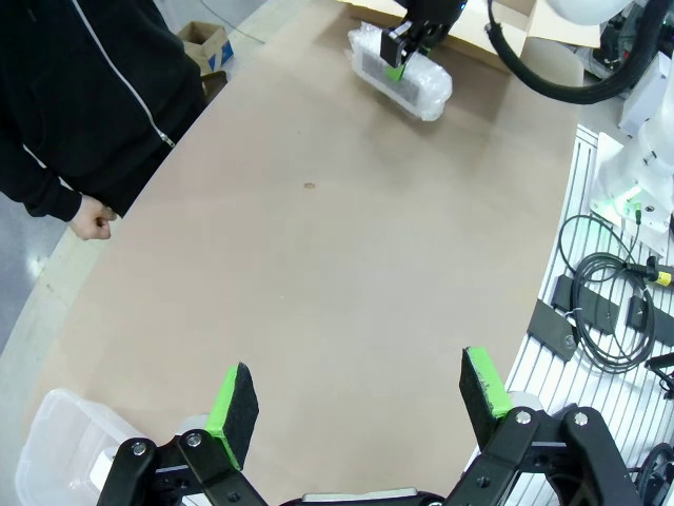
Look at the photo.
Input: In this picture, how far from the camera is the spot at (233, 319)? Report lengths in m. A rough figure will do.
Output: 0.48 m
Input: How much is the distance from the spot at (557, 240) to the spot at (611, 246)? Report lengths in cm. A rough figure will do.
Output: 14 cm
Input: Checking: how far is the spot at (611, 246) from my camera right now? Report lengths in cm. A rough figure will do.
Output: 64 cm
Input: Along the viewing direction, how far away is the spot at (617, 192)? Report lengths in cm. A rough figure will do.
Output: 63 cm
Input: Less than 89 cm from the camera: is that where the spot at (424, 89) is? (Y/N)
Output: Y
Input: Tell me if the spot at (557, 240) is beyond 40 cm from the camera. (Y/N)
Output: Y
